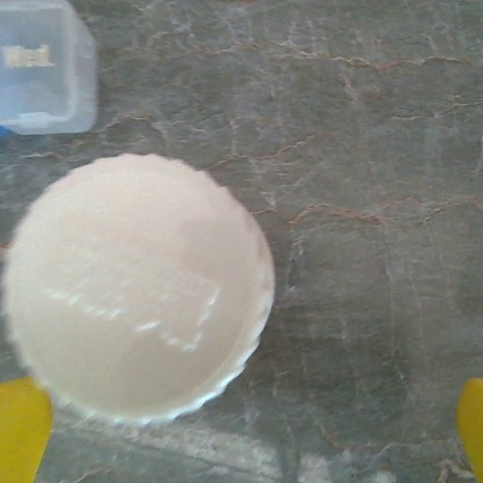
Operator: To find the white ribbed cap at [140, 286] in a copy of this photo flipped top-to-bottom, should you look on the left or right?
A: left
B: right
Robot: A: left
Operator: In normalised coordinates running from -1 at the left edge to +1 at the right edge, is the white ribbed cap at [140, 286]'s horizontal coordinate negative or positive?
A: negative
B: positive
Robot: A: negative
